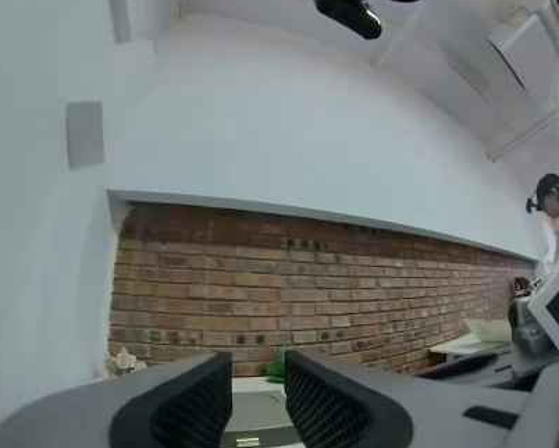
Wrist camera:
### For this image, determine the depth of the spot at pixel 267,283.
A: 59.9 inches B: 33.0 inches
B: 33.0 inches

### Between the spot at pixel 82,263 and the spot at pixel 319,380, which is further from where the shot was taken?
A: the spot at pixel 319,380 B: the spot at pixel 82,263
B: the spot at pixel 82,263

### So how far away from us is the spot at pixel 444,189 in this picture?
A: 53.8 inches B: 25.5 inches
A: 53.8 inches

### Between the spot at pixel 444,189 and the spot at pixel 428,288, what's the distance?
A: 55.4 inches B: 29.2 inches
B: 29.2 inches

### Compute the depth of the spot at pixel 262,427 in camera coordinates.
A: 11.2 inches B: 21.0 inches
A: 11.2 inches

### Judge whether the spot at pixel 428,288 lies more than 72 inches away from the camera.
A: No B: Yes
A: No

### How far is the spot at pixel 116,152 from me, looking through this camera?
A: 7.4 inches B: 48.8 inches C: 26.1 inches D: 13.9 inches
C: 26.1 inches

